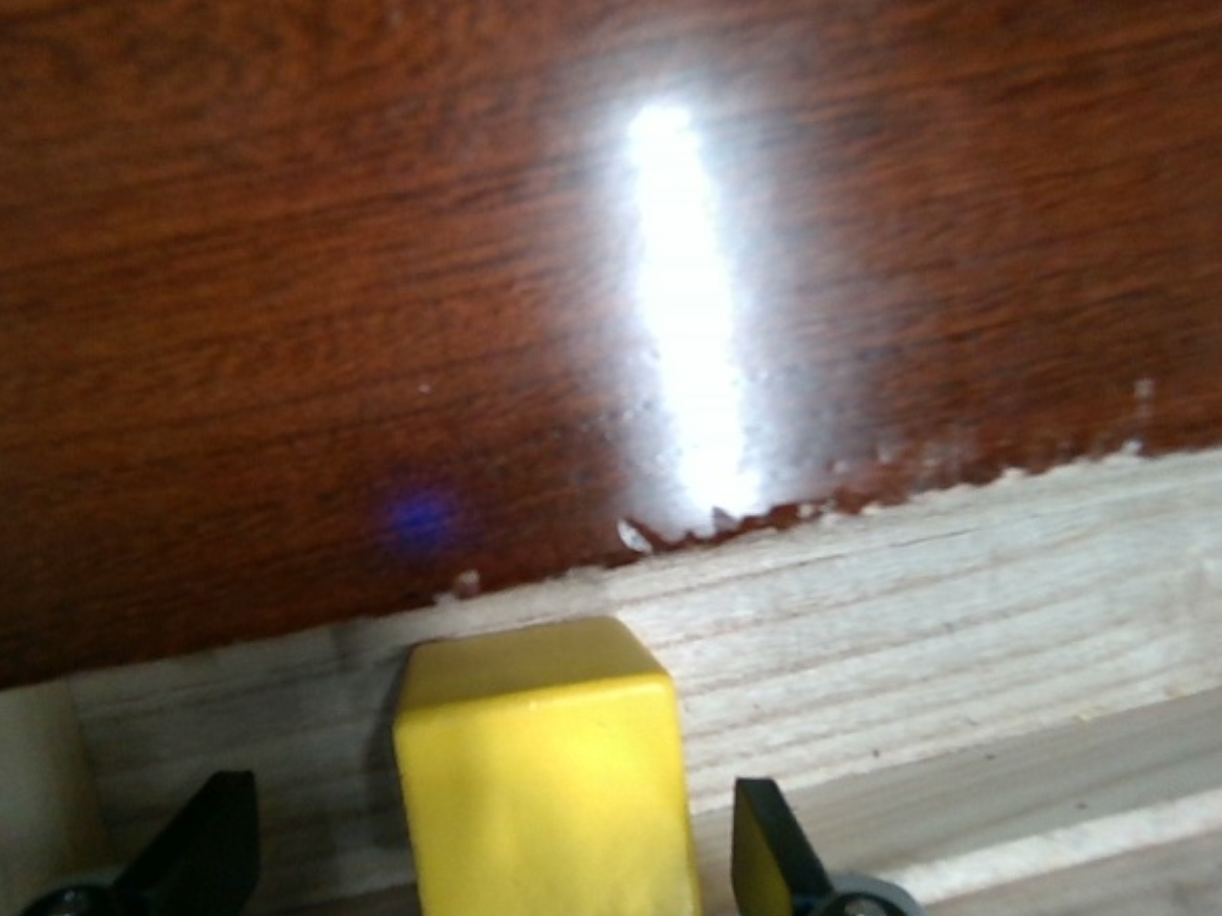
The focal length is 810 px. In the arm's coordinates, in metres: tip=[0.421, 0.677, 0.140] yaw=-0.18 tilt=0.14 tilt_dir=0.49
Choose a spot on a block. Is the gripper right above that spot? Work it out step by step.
Block: at (546, 789)
Going straight down, the gripper lands at: (503, 797)
Gap right in the image ≈ 0.006 m
Gap up in the image ≈ 0.011 m
Image right, in the arm's axes = (cos(yaw), sin(yaw)) = (cos(-0.18), sin(-0.18)) = (0.984, -0.179)
Image up, in the arm's axes = (-sin(yaw), cos(yaw)) = (0.179, 0.984)
Move = gap right × image right + gap up × image up = 0.006 × (0.984, -0.179) + 0.011 × (0.179, 0.984) = (0.008, 0.010) m
Target = tip + move = (0.421, 0.677) + (0.008, 0.010) = (0.429, 0.687) m
Length of the move = √(0.008² + 0.010²) = 0.013 m
Lined up (within 0.02 m)? 0.013 < 0.02, so yes
